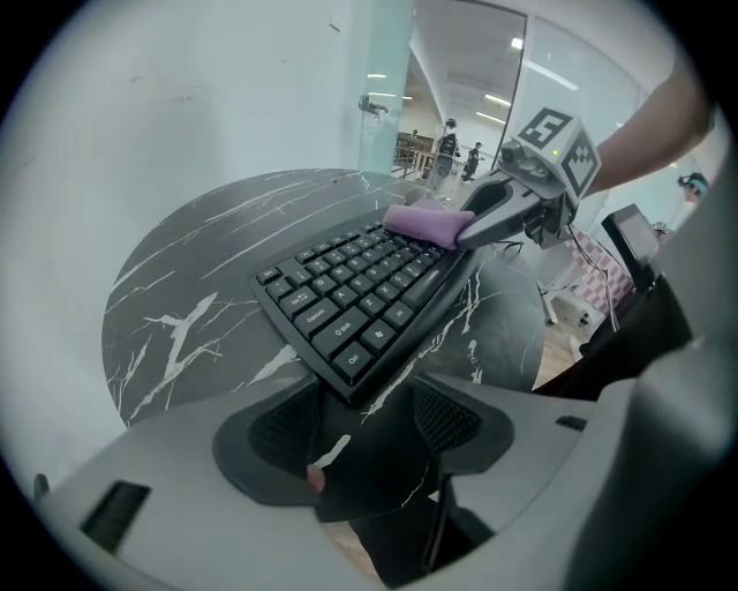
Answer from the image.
The point at (273, 251) appears at a camera distance of 19 centimeters.
A string stretched from the point at (373, 185) to the point at (366, 424) would measure 52 centimeters.
The point at (325, 364) sits 10 centimeters from the camera.
The point at (409, 349) has a depth from the camera of 12 centimeters.
Of the point at (491, 303) and the point at (251, 371), the more remote from the camera is the point at (491, 303).
Between the point at (373, 185) and the point at (366, 424), the lens is nearest to the point at (366, 424).
The 3D distance between the point at (273, 251) and the point at (491, 303) comes to 26 centimeters.
